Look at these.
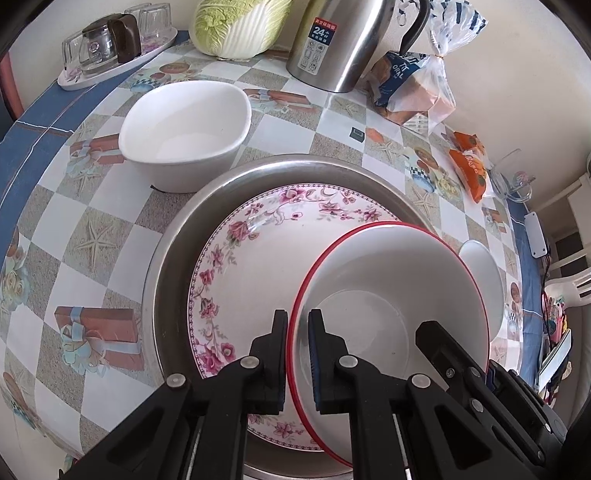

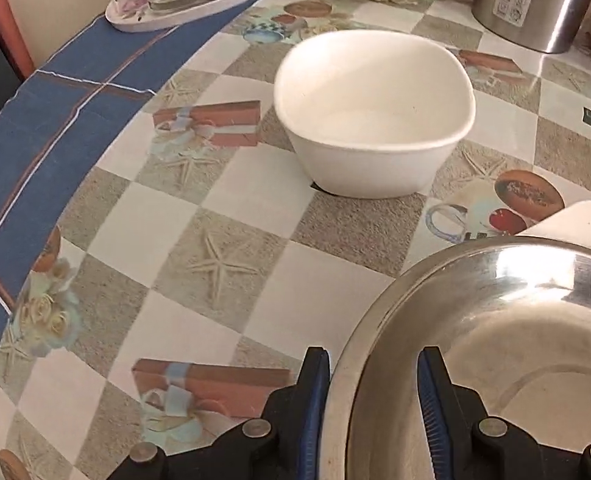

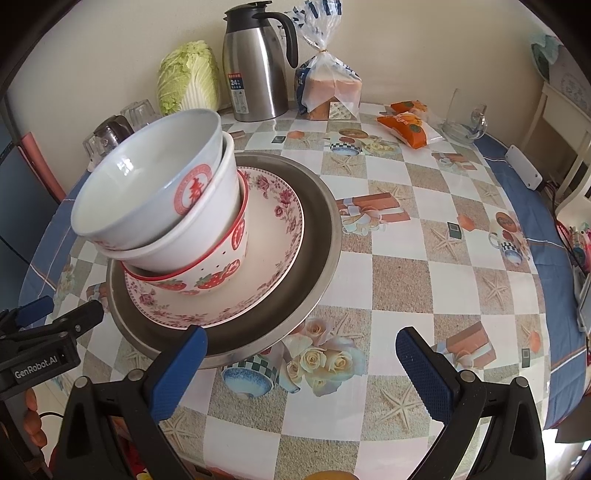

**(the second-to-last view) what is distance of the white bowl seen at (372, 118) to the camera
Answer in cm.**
25.6 cm.

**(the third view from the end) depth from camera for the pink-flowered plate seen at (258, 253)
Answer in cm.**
16.0 cm.

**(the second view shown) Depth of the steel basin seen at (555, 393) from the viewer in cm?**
12.2 cm.

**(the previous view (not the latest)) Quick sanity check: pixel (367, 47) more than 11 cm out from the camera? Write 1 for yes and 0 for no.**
1

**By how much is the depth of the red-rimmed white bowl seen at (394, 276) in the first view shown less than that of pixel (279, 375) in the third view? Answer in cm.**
4.1 cm.

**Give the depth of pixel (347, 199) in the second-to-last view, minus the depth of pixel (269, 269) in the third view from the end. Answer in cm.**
6.7 cm.

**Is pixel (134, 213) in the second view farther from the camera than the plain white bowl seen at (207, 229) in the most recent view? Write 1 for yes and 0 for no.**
1

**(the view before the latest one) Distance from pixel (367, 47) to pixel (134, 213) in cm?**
19.1 cm.

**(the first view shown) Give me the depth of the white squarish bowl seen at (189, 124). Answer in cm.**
21.4 cm.

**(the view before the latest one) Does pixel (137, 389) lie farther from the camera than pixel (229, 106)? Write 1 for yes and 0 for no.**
0

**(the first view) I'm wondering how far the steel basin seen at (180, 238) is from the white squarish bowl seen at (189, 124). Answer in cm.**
15.8 cm.

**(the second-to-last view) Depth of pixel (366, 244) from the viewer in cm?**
21.2 cm.

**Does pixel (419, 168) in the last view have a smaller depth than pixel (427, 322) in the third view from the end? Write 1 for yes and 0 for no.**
0

